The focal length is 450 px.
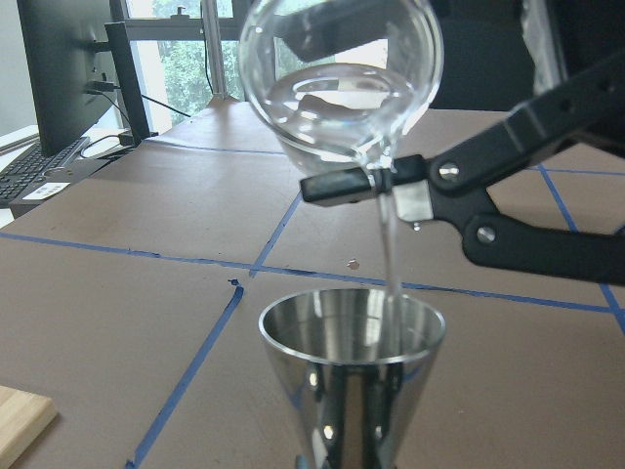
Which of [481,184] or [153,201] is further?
[153,201]

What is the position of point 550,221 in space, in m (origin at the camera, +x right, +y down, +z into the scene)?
(0.339, -0.023, 0.648)

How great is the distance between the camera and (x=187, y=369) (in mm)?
416

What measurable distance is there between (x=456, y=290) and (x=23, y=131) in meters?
1.45

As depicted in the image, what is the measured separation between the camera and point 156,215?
2.261ft

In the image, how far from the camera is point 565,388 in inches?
15.26

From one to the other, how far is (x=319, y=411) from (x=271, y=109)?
0.406ft

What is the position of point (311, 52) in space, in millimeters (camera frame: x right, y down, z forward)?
(-1, -56, 137)

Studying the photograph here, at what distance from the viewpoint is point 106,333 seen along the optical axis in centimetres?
46.0

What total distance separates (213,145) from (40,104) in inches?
12.73

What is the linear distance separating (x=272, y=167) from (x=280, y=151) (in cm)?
9.0

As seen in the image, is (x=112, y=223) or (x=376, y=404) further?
(x=112, y=223)

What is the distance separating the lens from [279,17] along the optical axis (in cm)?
13.3

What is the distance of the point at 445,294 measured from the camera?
505 millimetres

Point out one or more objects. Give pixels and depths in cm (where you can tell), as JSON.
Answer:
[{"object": "cup", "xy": [351, 337]}, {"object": "pitcher", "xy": [337, 78], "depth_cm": 13.6}]

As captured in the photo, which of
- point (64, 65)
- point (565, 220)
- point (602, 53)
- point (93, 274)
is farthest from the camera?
point (64, 65)

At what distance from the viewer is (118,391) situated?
0.40 m

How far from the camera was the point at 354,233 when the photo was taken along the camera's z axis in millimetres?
630
